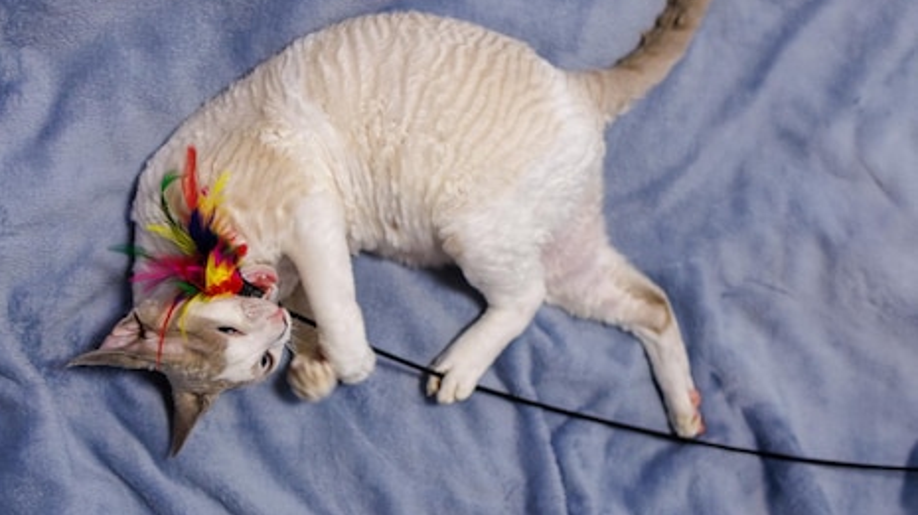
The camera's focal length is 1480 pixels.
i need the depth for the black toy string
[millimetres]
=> It's about 1068 millimetres away.
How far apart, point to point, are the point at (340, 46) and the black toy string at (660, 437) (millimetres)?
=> Close to 365 millimetres.
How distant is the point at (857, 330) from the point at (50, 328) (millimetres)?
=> roughly 581 millimetres
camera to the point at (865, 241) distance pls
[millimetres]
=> 1073 millimetres, roughly.
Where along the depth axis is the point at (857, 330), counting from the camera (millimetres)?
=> It's 1071 millimetres away.
